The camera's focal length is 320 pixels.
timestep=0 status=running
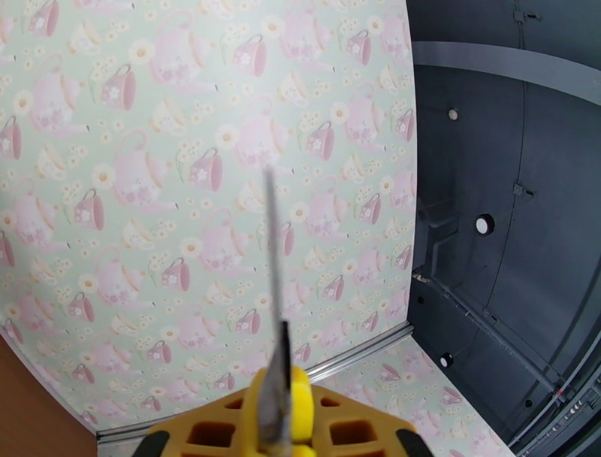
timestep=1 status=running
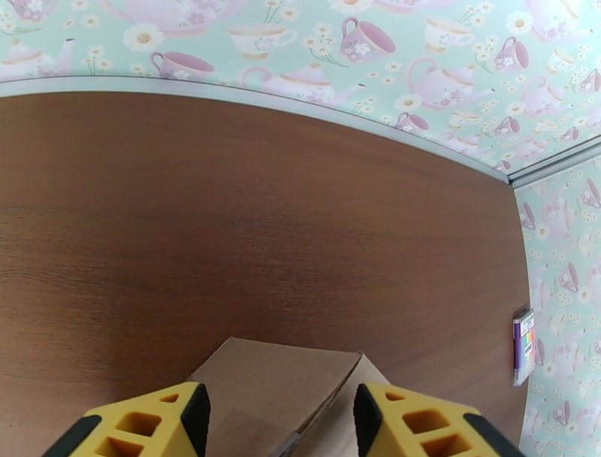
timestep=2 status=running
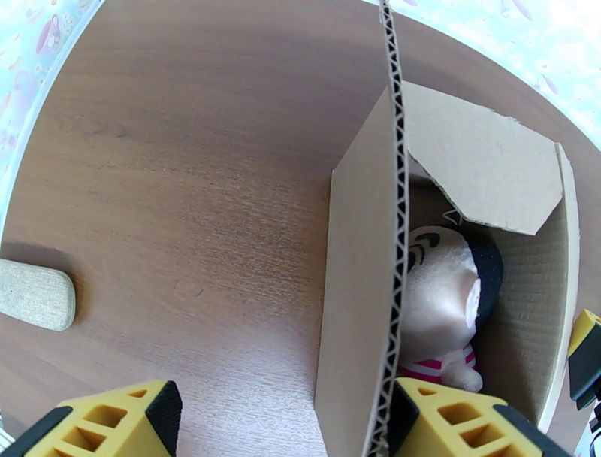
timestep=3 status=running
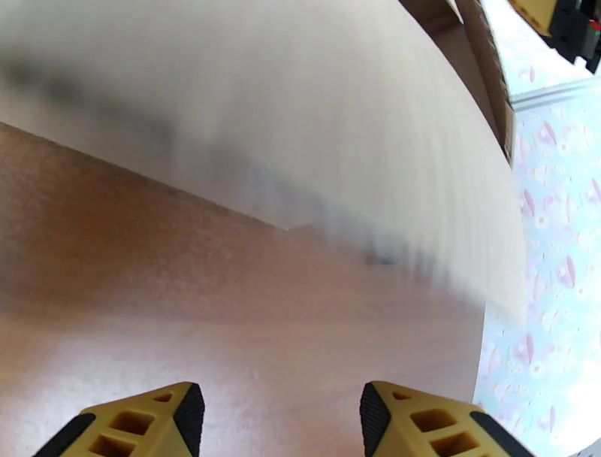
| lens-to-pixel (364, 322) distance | 29 centimetres |
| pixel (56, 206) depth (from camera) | 14 centimetres |
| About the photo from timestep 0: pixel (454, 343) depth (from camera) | 301 centimetres |
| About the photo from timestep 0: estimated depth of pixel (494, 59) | 171 centimetres |
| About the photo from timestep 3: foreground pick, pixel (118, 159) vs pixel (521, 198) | Pixel (118, 159) |
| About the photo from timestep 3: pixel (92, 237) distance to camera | 16 centimetres |
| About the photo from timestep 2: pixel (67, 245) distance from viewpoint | 27 centimetres |
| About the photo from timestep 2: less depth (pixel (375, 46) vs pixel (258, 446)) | Pixel (258, 446) |
